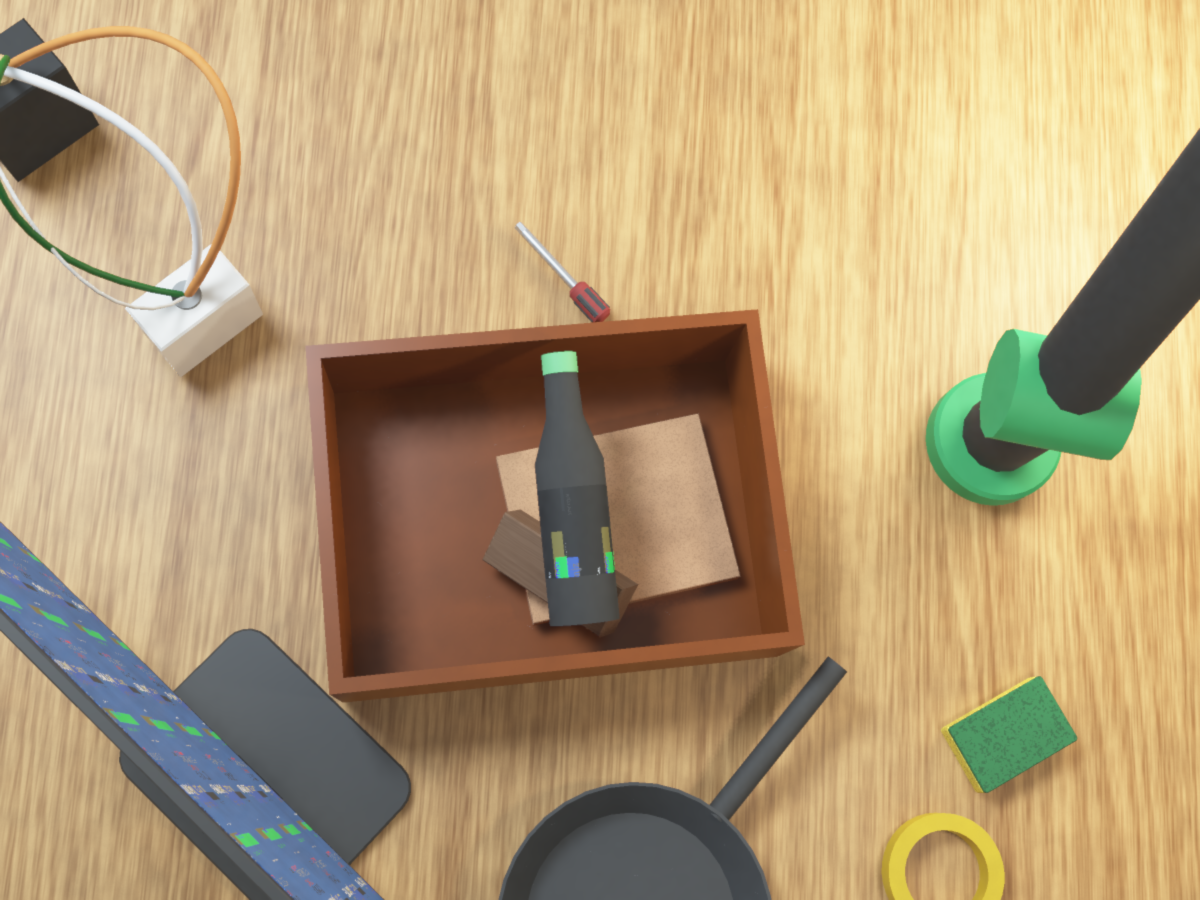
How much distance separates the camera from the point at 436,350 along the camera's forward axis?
127.1 cm

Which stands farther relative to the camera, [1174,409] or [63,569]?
[1174,409]

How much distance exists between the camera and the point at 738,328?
1307 mm

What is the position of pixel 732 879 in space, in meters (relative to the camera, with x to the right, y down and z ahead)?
(0.118, 0.382, 1.290)

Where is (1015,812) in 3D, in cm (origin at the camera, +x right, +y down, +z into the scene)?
(38.2, 33.3, 133.4)

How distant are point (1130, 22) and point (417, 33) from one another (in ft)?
2.449

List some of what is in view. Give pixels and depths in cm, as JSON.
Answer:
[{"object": "sponge", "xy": [1009, 734], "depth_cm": 132.2}]

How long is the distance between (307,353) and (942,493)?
2.009 ft

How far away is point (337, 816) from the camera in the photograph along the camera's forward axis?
1277 mm

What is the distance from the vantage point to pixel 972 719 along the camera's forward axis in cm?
132.2

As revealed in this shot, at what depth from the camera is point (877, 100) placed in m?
1.486

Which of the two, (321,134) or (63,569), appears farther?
(321,134)

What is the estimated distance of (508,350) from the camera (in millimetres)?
1295

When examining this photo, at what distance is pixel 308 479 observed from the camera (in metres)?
1.352

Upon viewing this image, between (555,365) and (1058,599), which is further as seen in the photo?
(1058,599)

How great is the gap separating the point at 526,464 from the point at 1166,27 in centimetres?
83.0

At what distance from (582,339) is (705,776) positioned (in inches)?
16.19

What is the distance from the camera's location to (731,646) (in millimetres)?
1227
